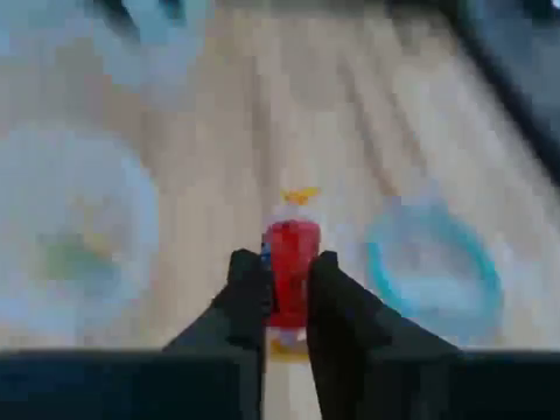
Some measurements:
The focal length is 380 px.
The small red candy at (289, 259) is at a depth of 0.102 metres.
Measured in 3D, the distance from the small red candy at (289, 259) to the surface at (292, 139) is 0.302 metres.
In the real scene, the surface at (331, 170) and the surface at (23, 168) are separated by 0.277 metres, point to point.
